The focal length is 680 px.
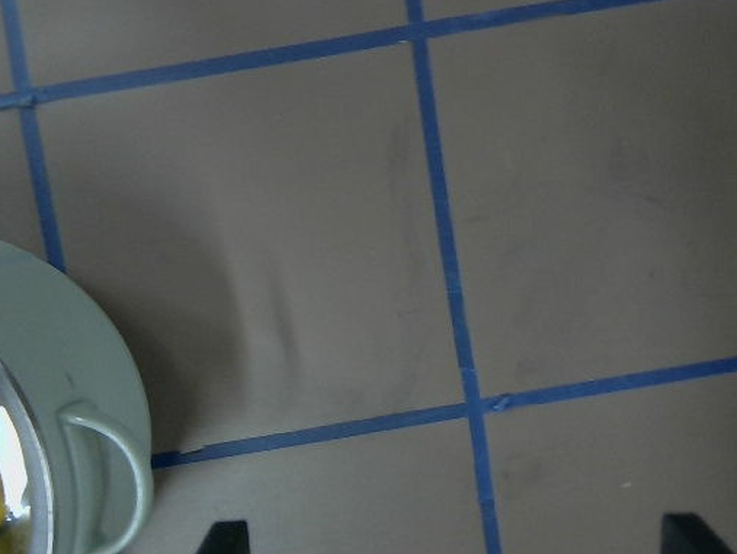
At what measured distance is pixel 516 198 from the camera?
1.358 ft

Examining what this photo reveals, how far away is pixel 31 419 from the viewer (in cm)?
29.7

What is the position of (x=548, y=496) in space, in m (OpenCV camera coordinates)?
(0.117, 0.142, 0.429)

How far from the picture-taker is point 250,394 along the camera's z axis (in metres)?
0.430

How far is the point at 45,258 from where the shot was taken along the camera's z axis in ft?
1.403

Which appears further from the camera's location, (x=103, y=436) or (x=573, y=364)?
(x=573, y=364)

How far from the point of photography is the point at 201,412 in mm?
432

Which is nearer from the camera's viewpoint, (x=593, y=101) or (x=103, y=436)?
(x=103, y=436)

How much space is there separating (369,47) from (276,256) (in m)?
0.139

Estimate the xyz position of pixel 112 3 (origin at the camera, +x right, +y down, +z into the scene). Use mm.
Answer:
(-152, -163, 413)

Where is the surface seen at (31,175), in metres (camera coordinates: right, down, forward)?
(-0.206, -0.062, 0.423)

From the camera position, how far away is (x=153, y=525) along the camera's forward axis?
0.440 metres

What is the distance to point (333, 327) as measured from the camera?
42.5 centimetres

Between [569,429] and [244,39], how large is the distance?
1.031 feet

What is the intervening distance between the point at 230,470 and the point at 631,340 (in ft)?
0.881

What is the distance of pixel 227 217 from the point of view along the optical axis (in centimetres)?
42.1

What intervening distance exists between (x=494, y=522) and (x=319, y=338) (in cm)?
16.6

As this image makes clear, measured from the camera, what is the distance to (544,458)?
0.427 m

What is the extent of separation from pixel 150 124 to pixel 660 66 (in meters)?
0.312

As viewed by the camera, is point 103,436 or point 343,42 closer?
point 103,436

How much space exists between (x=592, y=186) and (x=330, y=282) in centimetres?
17.2
